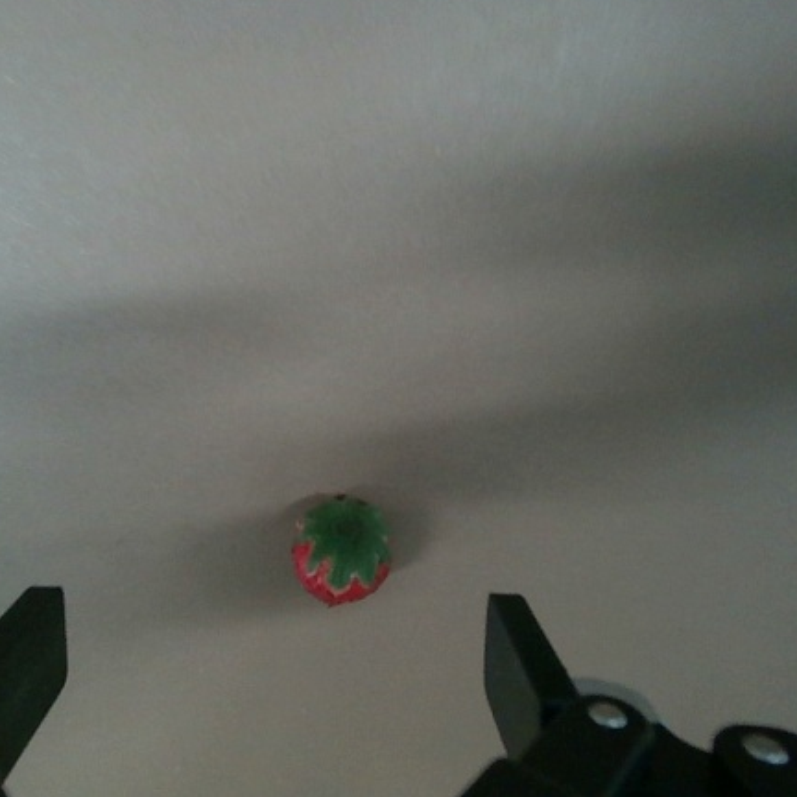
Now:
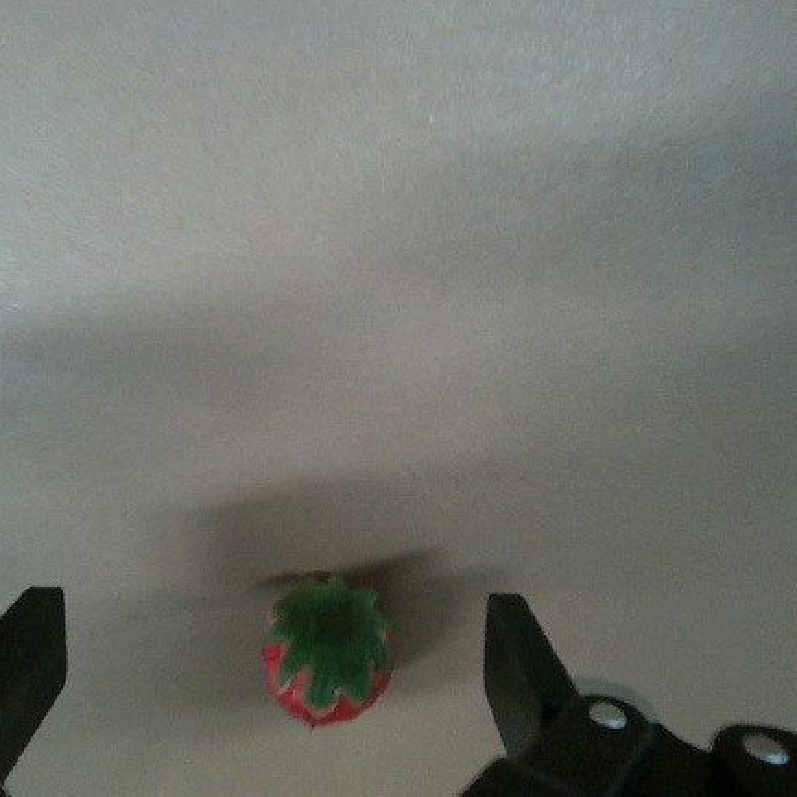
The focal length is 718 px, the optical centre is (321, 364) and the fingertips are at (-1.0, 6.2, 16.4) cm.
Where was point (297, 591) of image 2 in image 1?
[321, 505]
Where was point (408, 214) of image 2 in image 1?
[414, 223]
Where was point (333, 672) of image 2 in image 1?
[349, 562]
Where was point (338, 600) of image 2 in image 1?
[352, 512]
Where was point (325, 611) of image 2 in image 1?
[343, 520]
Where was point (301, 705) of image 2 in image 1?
[324, 586]
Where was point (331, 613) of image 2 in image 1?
[347, 521]
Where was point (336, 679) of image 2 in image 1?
[351, 567]
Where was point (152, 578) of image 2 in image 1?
[175, 508]
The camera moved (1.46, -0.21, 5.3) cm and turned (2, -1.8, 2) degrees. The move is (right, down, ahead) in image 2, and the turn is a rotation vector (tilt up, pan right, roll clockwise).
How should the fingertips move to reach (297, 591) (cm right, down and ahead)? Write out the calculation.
In image 1: (321, 505)
Lens distortion: small
With the camera's turn undone = (321, 505) rotated by (-2, 1.8, -2) degrees = (349, 531)
Shift in y = 531 - 591 = -60 px
Pixels from centre = 531 - 364 = 167 px
Depth = (focal length * move down - pixels from centre * move ahead) / shift = (718 * (-0.21) - 167 * 5.3) / (-60) = (-150.78 - 885.1) / (-60) = -1035.88 / (-60) = 17.3 cm
Right of the camera = (x - centre x) * depth / focal length = (297 - 321) * 17.3 / 718 = -0.6 cm
Down from the camera = (y - centre y) * depth / focal length = (591 - 364) * 17.3 / 718 = 5.5 cm
Offset = (right, down, depth) - fingertips = (-0.6, 5.5, 17.3) - (-1.0, 6.2, 16.4) = (0.4, -0.7, 0.9) cm
Between the fingers? maybe
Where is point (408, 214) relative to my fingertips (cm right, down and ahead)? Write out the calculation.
In image 1: (414, 223)
Lens distortion: small
With the camera's turn undone = (414, 223) rotated by (-2, 1.8, -2) degrees = (432, 245)
Shift in y = 245 - 214 = 31 px
Pixels from centre = 245 - 364 = -119 px
Depth = (focal length * move down - pixels from centre * move ahead) / shift = (718 * (-0.21) - (-119) * 5.3) / 31 = (-150.78 - (-630.7)) / 31 = 479.92 / 31 = 15.5 cm
Right of the camera = (x - centre x) * depth / focal length = (408 - 321) * 15.5 / 718 = 1.9 cm
Down from the camera = (y - centre y) * depth / focal length = (214 - 364) * 15.5 / 718 = -3.2 cm
Offset = (right, down, depth) - fingertips = (1.9, -3.2, 15.5) - (-1.0, 6.2, 16.4) = (2.9, -9.4, -0.9) cm
Between the fingers? no
